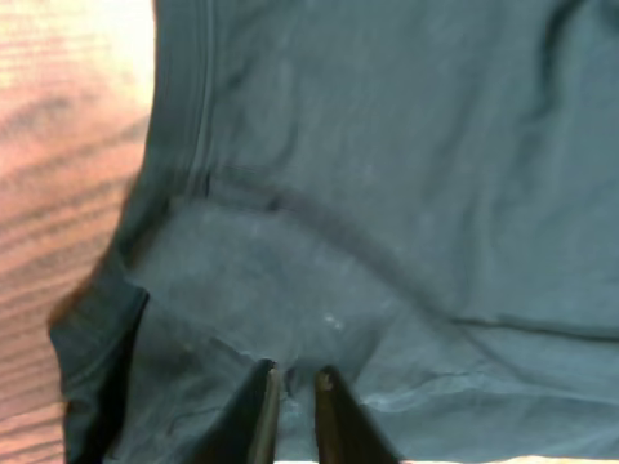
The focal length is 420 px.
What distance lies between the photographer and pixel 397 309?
0.204m

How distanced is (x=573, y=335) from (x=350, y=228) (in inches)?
6.07

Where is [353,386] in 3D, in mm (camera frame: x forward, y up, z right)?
(205, -76, 22)

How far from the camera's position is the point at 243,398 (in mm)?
73

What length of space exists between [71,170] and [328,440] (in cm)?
13.9

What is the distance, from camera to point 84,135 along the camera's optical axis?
0.153 m

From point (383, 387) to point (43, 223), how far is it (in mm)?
169

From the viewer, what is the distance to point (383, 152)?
0.188m

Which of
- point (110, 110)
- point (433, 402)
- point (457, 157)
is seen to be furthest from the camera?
point (433, 402)

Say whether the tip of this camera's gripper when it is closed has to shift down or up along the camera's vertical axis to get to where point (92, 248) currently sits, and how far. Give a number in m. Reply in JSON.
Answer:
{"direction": "up", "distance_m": 0.028}

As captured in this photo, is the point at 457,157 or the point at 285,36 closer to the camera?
the point at 285,36

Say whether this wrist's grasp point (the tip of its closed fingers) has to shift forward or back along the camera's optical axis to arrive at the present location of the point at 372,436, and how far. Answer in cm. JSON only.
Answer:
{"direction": "back", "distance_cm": 3.3}

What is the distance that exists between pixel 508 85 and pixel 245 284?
155mm

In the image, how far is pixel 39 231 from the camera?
15.4 centimetres

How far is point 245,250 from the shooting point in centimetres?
17.7

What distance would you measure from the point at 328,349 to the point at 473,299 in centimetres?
8.0

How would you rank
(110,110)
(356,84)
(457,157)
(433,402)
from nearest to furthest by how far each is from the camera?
(110,110), (356,84), (457,157), (433,402)

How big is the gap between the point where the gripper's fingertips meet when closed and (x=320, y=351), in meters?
0.106

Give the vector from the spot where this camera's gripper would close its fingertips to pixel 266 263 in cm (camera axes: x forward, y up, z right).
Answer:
(8.6, 2.0, -1.6)

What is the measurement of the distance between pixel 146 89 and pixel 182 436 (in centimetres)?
14.6

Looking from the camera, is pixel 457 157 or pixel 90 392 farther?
pixel 457 157

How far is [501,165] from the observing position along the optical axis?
207 mm

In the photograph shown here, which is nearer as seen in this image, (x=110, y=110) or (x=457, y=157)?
(x=110, y=110)

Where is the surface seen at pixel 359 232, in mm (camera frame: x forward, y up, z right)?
(191, 0, 22)

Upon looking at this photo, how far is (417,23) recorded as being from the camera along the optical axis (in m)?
0.183

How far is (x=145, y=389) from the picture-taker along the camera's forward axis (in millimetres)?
174

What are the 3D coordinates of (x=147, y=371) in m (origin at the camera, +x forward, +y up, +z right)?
(0.173, -0.059, -0.068)
